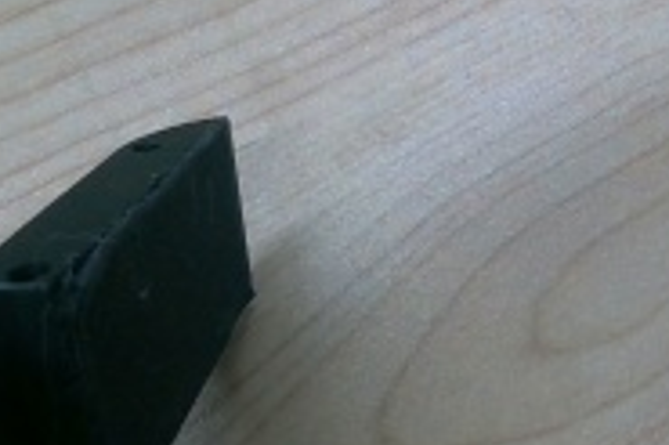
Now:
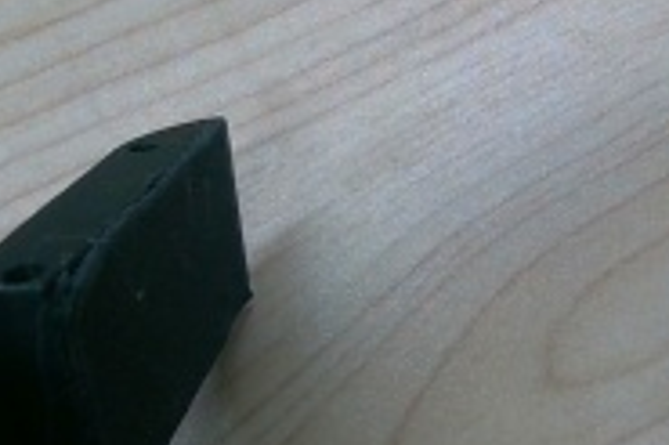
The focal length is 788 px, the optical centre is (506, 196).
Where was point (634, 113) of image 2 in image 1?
[619, 89]
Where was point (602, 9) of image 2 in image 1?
out of view
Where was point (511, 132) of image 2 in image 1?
[498, 107]
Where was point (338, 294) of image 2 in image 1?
[327, 265]
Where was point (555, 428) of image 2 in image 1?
[540, 393]
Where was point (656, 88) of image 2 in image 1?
[640, 64]
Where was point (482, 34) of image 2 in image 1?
[469, 12]
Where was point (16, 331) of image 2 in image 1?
on the gripper
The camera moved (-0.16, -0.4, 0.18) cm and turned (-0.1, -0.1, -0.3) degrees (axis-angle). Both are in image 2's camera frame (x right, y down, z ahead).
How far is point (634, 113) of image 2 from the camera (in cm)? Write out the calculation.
In image 1: (619, 89)
Lens distortion: small
With the camera's turn undone = (619, 89) rotated by (0.1, 0.1, 0.3) degrees = (621, 88)
Parallax in y = 88 − 113 = -25 px
Pixels from centre = 88 − 196 = -108 px
Depth = (focal length × move down − pixels from centre × move ahead) / parallax = (788 × (-0.4) − (-108) × 0.18) / (-25) = (-315.2 − (-19.44)) / (-25) = -295.76 / (-25) = 11.8 cm
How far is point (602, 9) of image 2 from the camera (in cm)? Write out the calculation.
In image 1: out of view, so can't triangulate
Depth ≈ 11.9 cm
